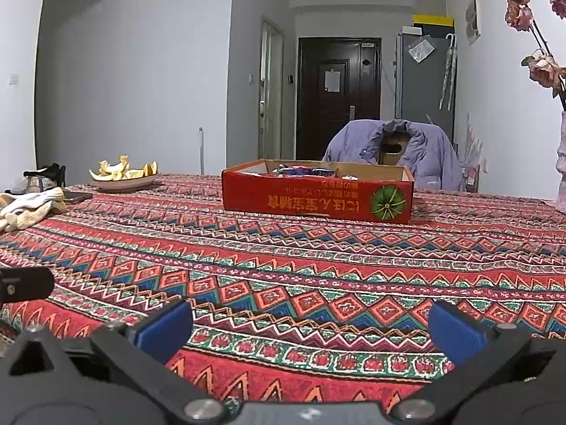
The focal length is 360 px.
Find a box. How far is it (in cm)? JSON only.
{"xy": [379, 194], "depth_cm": 56.8}
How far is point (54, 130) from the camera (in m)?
3.418
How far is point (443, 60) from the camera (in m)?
2.925
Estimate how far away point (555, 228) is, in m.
0.563
